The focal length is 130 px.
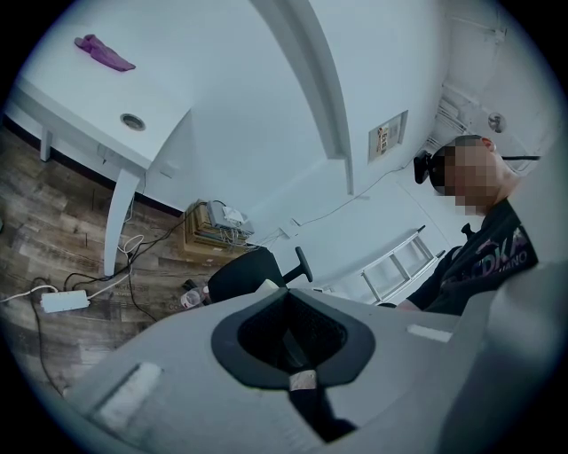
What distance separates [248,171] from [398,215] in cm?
164.2

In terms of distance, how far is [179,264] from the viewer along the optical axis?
767mm

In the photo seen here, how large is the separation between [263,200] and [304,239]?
754 millimetres

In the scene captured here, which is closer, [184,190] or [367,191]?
[184,190]

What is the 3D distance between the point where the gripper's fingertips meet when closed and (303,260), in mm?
735

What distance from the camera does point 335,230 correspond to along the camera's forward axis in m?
1.534

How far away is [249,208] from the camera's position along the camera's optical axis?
1.204 metres

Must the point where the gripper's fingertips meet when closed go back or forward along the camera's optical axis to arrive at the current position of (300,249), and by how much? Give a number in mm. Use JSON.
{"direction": "forward", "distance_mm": 726}

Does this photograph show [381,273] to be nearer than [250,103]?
No

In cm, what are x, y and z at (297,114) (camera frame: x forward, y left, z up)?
(70.0, -7.4, 67.5)

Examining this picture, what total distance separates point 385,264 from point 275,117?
5.315ft

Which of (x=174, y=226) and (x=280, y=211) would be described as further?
(x=280, y=211)

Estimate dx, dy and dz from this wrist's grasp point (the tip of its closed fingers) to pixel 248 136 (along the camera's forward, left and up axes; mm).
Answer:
(601, 235, 573)

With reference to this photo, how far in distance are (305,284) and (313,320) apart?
163.0cm

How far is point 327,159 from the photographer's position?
108.9 cm

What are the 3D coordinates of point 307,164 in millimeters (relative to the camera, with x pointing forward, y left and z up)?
(1066, -181, 494)

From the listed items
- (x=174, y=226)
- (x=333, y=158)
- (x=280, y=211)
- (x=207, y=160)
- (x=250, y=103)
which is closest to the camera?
(x=250, y=103)

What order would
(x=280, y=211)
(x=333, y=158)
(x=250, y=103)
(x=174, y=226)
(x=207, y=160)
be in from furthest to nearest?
(x=280, y=211)
(x=333, y=158)
(x=174, y=226)
(x=207, y=160)
(x=250, y=103)

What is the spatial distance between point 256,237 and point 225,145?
3.369 ft

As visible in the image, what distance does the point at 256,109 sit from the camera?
1.960ft

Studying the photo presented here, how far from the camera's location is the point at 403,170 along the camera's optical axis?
4.498 ft

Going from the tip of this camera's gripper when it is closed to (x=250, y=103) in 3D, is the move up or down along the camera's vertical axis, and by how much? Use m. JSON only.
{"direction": "up", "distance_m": 0.690}

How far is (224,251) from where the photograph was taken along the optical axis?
106.2cm

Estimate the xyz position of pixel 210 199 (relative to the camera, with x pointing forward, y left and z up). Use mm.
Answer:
(952, 580, 180)

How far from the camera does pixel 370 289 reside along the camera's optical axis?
46.90 inches

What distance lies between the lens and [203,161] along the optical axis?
71.0cm

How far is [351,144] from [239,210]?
1071 mm
